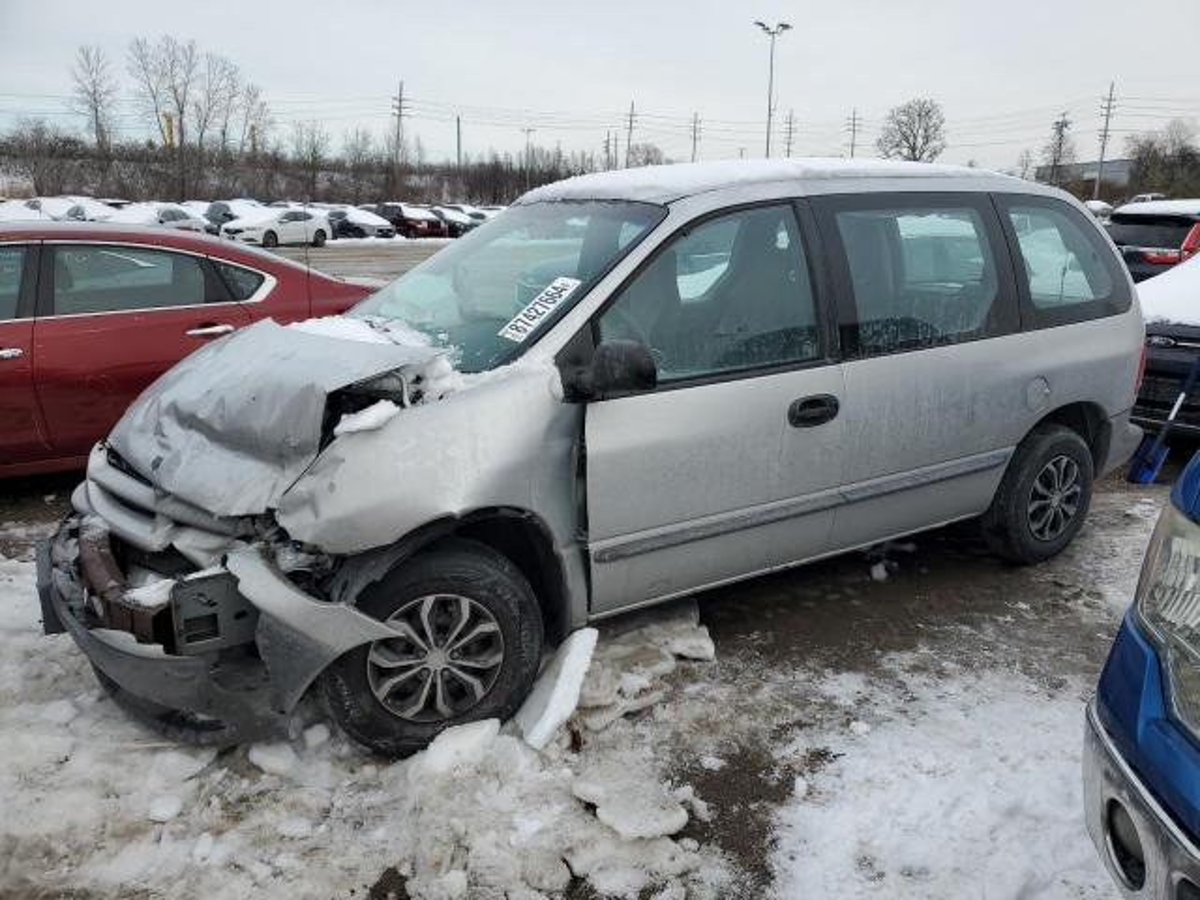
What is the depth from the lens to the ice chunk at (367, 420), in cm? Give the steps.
Edge pixels: (334, 432), (400, 406)
Real span parallel to the image plane ≈ 20.3 cm
Span in the image = √((400 - 334)² + (432 - 406)²) = 71 px
Focal length ≈ 990 px
Distance = focal length × real span / span in the image = 990 × 20.3 / 71 = 283.1 cm
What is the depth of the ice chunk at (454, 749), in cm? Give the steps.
Edge pixels: (409, 762), (495, 741)
Real span parallel to the image plane ≈ 26.6 cm
Span in the image = √((495 - 409)² + (762 - 741)²) = 89 px
Distance = focal length × real span / span in the image = 990 × 26.6 / 89 = 295.9 cm
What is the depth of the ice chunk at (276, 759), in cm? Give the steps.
Edge pixels: (248, 758), (299, 758)
Real span parallel to the image plane ≈ 15.6 cm
Span in the image = 299 - 248 = 51 px
Distance = focal length × real span / span in the image = 990 × 15.6 / 51 = 302.8 cm
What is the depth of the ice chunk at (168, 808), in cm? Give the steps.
Edge pixels: (148, 807), (183, 807)
Real span parallel to the image plane ≈ 9.7 cm
Span in the image = 183 - 148 = 35 px
Distance = focal length × real span / span in the image = 990 × 9.7 / 35 = 274.4 cm
